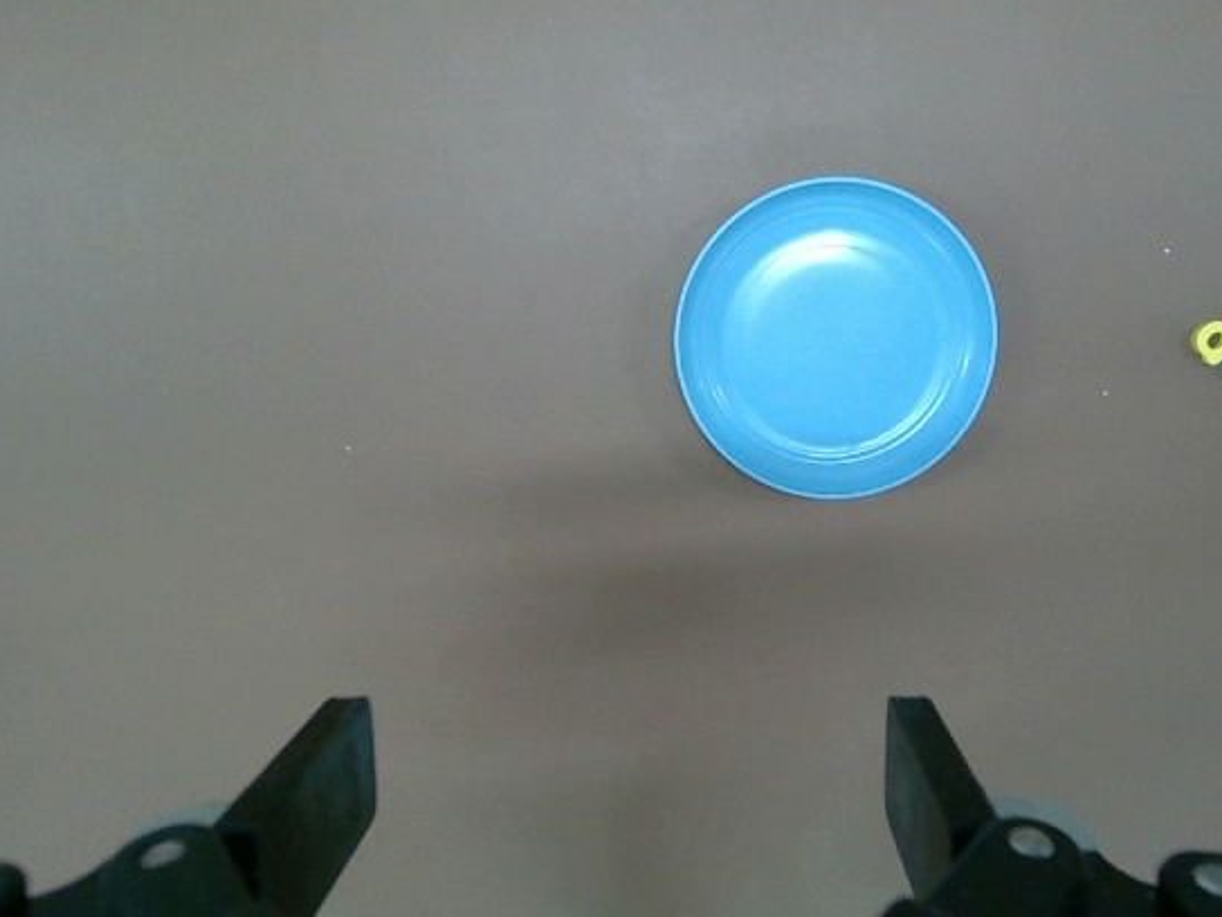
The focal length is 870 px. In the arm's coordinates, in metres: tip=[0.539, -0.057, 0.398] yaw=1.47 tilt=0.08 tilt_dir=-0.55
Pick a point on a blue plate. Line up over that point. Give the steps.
Blue plate: pixel (839, 333)
Spot straight below the gripper: (693, 387)
Error right in the image ≈ 0.091 m
Error up in the image ≈ 0.030 m
Image right, in the arm's axes = (cos(yaw), sin(yaw)) = (cos(1.47), sin(1.47)) = (0.101, 0.995)
Image up, in the arm's axes = (-sin(yaw), cos(yaw)) = (-0.995, 0.101)
Move = error right × image right + error up × image up = 0.091 × (0.101, 0.995) + 0.030 × (-0.995, 0.101) = (-0.021, 0.094) m
New position = tip + move = (0.539, -0.057) + (-0.021, 0.094) = (0.518, 0.037) m
Distance to move = √((-0.021)² + 0.094²) = 0.096 m
Lined up to begin with (within 0.02 m)? 0.096 ≥ 0.02, so no
